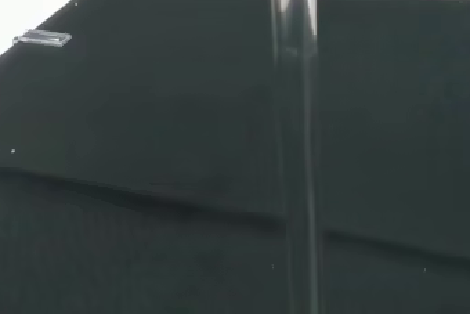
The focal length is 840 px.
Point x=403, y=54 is 0.0cm above the table.
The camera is 29.0cm above the table.
